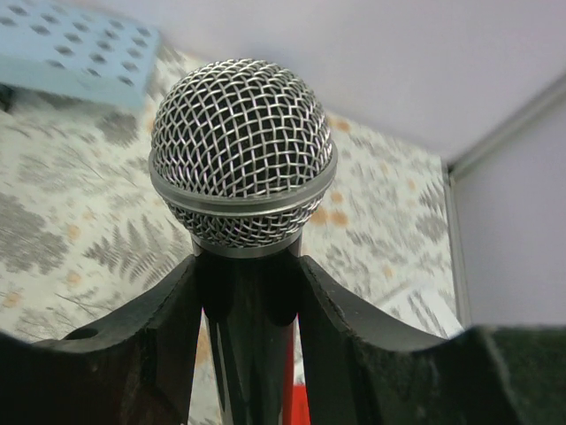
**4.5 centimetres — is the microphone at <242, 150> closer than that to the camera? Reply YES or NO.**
NO

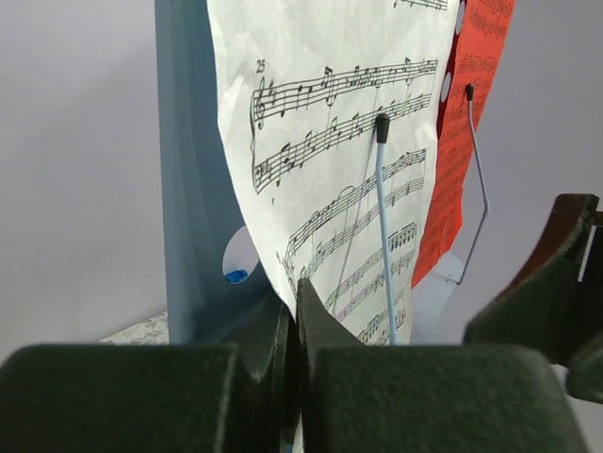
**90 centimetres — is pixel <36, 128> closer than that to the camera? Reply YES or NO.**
YES

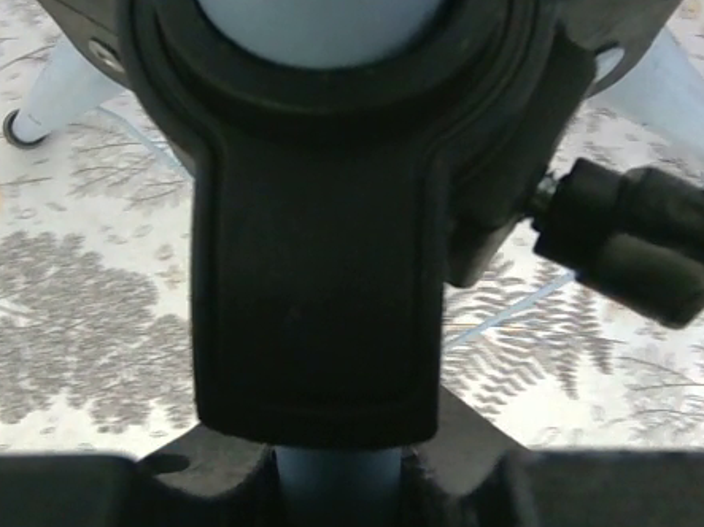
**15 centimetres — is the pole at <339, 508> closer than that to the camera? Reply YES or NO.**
YES

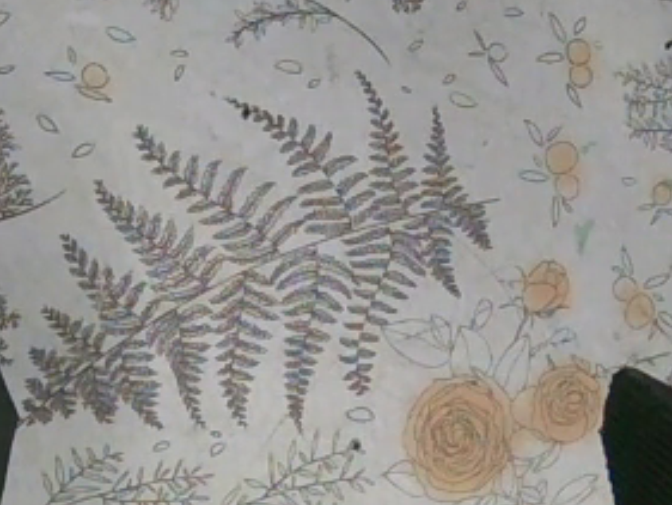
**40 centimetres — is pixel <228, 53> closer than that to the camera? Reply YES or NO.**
YES

